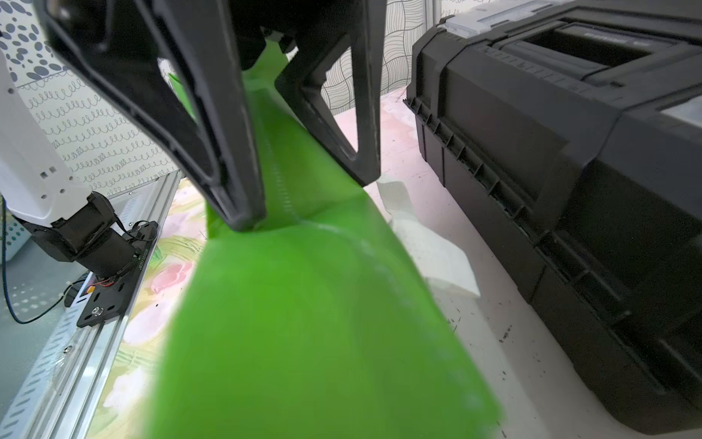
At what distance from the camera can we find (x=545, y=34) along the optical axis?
237 millimetres

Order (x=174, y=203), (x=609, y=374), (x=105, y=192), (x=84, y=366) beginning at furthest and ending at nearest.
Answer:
(x=105, y=192) > (x=174, y=203) > (x=84, y=366) > (x=609, y=374)

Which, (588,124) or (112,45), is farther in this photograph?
(588,124)

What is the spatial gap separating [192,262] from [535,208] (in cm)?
46.9

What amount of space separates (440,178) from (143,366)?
1.518ft

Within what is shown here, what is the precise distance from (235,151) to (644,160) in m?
0.185

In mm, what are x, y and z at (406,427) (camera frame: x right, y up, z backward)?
(12, -43, -58)

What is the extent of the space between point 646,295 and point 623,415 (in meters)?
0.113

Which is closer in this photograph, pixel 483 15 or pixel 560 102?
pixel 560 102

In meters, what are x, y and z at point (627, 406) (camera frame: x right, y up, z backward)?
(0.180, -0.114, -0.172)

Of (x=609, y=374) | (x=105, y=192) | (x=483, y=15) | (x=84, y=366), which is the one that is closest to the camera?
(x=609, y=374)

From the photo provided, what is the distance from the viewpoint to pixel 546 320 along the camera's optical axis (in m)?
0.233

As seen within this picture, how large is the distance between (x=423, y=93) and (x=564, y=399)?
1.096 ft

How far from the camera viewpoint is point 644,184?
125 mm

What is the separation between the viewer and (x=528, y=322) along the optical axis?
248 mm

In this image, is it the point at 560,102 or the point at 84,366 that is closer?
the point at 560,102

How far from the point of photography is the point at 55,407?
304 millimetres

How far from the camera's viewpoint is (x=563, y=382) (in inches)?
8.43

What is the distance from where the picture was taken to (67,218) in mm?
346

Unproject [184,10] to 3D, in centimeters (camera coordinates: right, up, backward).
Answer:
(-3.5, 4.1, -5.2)

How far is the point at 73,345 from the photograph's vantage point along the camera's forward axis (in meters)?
0.358

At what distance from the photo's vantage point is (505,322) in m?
0.253

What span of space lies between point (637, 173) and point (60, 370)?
0.607 metres
